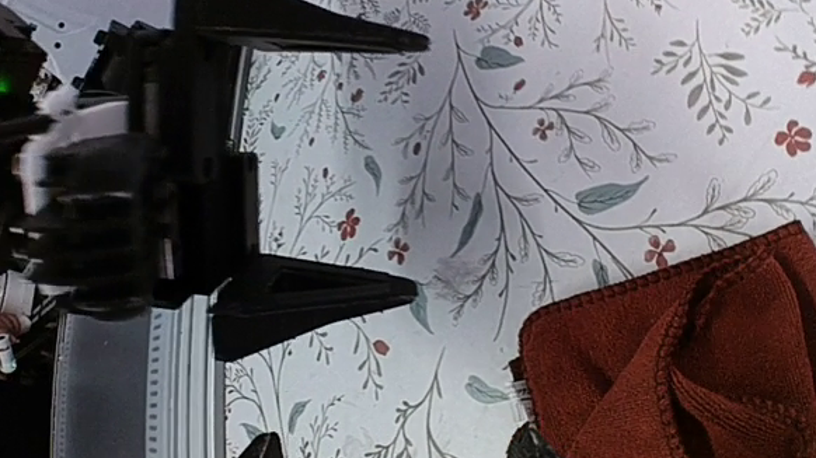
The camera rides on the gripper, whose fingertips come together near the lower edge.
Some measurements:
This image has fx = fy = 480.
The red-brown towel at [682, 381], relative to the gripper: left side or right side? Should be right.
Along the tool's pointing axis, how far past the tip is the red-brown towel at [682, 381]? Roughly 3 cm ahead of the tips.
